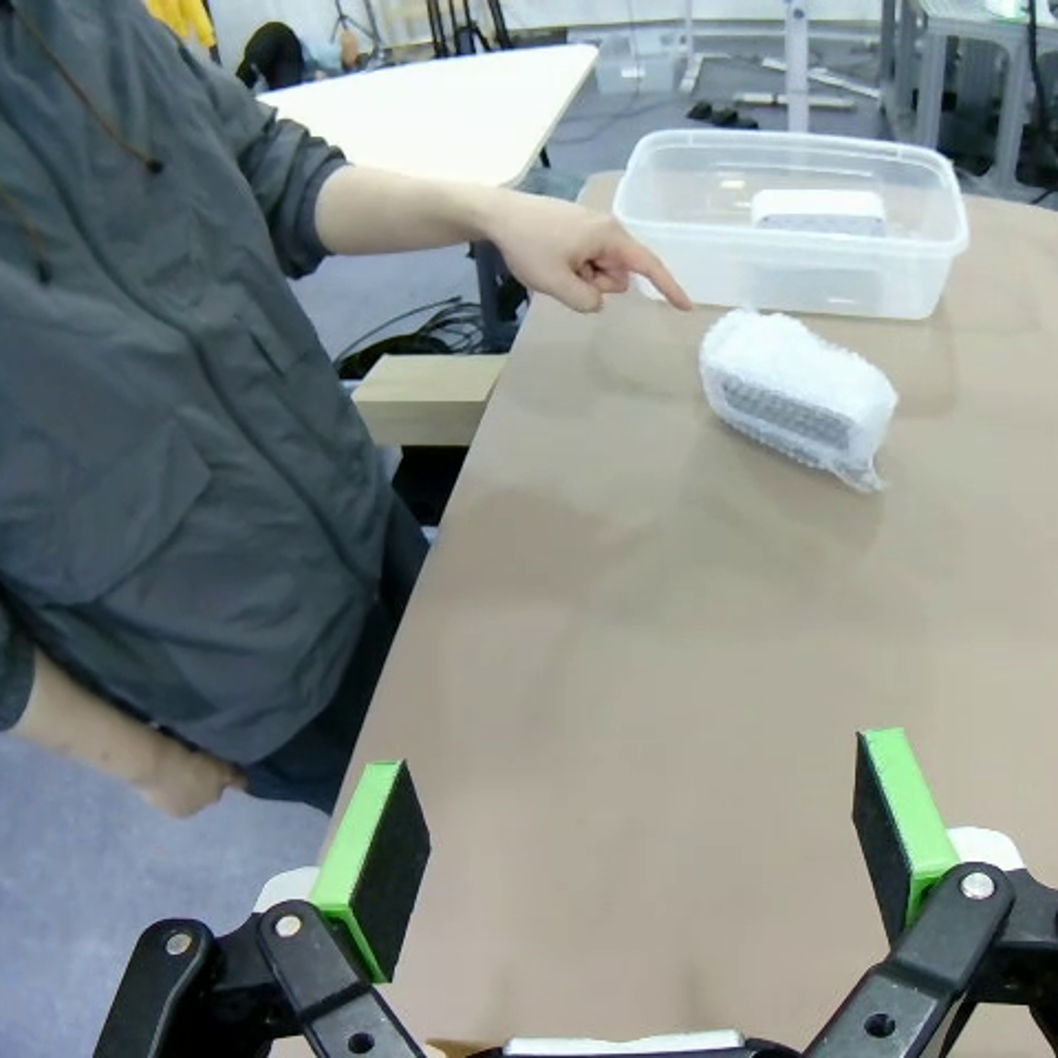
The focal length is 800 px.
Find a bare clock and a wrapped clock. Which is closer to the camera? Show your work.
Bare clock: pixel (818, 210), depth: about 72.7 cm
Wrapped clock: pixel (799, 395), depth: about 57.3 cm
Depths: 57.3 < 72.7
Closer to the camera: wrapped clock
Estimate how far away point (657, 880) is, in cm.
44.6
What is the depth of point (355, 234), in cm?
58.5
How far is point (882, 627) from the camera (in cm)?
53.5
